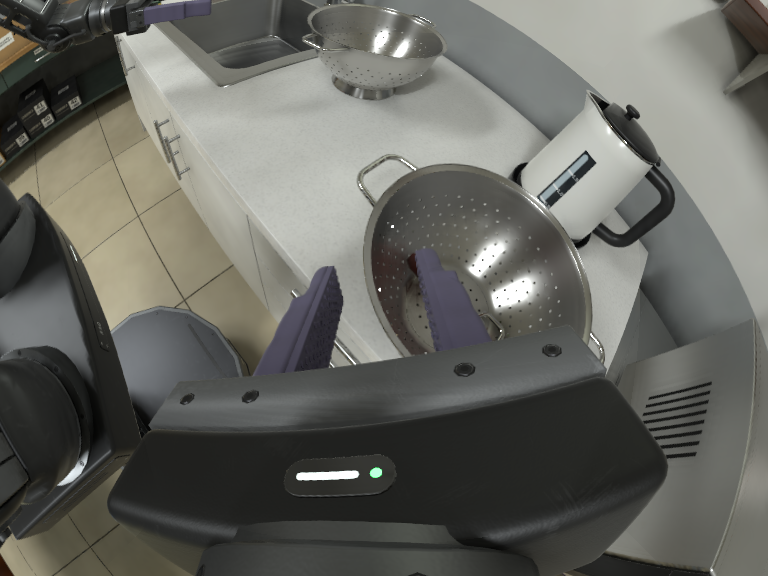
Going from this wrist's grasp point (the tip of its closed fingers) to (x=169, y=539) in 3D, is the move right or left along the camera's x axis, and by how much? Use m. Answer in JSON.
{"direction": "left", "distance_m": 0.037}

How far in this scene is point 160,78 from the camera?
0.433 meters

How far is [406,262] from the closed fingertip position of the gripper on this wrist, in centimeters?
17.9

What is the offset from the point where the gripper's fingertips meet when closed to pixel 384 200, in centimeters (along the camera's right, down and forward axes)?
(0.4, -6.9, 8.7)

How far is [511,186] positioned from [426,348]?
0.653ft

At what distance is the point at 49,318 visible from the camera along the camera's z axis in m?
0.249

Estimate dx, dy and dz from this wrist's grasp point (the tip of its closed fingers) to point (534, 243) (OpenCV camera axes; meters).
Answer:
(0.178, -0.045, 0.164)

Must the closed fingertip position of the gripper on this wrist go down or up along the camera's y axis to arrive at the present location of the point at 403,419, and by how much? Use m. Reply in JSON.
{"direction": "down", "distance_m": 0.032}

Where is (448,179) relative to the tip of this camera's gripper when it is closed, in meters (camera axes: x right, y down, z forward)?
(0.070, -0.106, 0.135)

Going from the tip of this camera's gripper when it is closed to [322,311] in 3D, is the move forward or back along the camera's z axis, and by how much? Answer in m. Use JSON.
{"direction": "back", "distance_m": 0.045}

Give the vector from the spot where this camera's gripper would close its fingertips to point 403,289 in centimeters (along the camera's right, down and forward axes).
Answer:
(2.5, 0.8, 17.4)

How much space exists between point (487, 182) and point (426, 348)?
191mm

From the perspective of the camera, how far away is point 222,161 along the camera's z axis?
39.2 cm

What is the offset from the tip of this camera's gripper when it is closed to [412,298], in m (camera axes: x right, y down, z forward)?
(0.035, 0.018, 0.174)

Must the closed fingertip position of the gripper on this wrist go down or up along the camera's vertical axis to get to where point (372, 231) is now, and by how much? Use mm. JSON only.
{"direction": "up", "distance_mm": 39}

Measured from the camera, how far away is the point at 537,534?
3.3cm

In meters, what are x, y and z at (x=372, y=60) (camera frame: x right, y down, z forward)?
(-0.017, -0.328, 0.392)

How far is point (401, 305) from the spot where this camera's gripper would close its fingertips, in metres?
0.170

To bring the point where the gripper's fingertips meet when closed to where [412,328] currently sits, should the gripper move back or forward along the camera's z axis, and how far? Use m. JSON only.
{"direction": "forward", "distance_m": 0.160}

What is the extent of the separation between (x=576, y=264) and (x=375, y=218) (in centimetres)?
22.1
